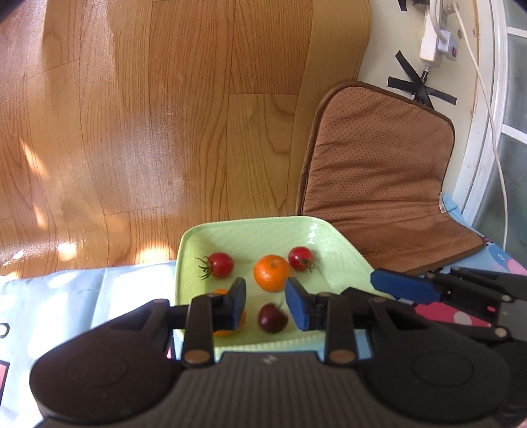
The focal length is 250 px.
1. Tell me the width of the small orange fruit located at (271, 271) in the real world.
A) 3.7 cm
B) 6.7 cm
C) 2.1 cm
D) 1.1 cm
A) 3.7 cm
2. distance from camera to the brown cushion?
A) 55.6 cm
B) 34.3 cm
B) 34.3 cm
